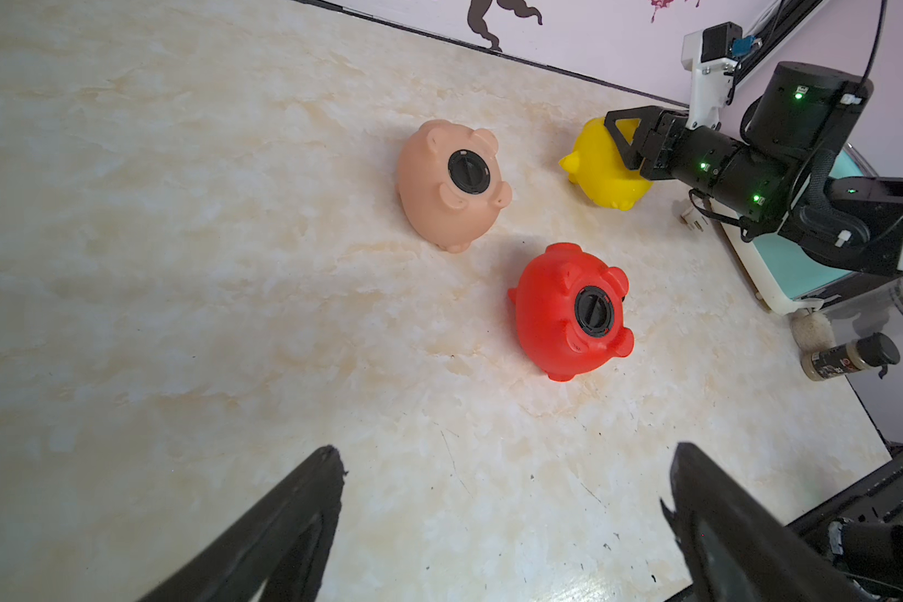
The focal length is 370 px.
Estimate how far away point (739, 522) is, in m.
0.07
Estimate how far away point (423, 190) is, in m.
0.34
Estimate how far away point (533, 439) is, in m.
0.35
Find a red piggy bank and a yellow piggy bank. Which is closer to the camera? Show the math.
Red piggy bank: pixel (570, 294), depth ≈ 31.9 cm
Yellow piggy bank: pixel (614, 186), depth ≈ 46.1 cm
Compare the depths: 31.9 < 46.1
Closer: red piggy bank
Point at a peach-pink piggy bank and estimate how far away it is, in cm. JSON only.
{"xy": [456, 193], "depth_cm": 32.8}
